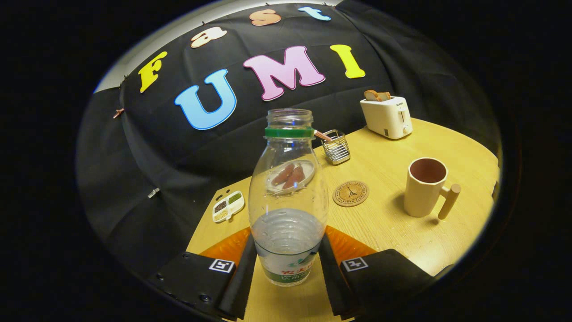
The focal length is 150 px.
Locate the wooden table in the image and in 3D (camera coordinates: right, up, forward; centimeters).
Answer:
(388, 233), at (18.4, -14.3, 20.2)

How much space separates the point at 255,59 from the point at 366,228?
0.87 metres

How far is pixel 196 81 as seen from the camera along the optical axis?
500mm

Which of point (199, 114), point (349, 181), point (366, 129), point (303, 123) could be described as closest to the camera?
point (303, 123)

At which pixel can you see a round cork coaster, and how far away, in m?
(351, 193), 0.341 m

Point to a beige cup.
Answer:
(424,187)

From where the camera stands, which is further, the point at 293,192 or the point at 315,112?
the point at 315,112

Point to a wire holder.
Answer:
(336, 146)

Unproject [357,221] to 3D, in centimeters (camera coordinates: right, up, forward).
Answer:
(14.0, -13.0, 26.2)

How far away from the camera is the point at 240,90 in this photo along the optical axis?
0.57 metres

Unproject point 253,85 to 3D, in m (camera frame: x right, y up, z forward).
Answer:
(-0.174, 0.442, 0.574)

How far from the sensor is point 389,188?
0.29m

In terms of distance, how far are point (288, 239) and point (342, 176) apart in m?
0.37

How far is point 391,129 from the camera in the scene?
439mm

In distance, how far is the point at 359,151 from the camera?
51.7cm

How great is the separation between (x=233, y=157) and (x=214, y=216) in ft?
1.13

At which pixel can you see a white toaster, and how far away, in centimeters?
(386, 116), 42.4 centimeters

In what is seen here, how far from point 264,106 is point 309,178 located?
63.8cm

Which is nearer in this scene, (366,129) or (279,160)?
(279,160)

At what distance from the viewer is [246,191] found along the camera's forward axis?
560 millimetres

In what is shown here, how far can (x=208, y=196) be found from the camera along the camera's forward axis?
733 millimetres

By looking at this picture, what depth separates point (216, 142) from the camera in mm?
636

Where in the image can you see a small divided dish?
[228, 205]
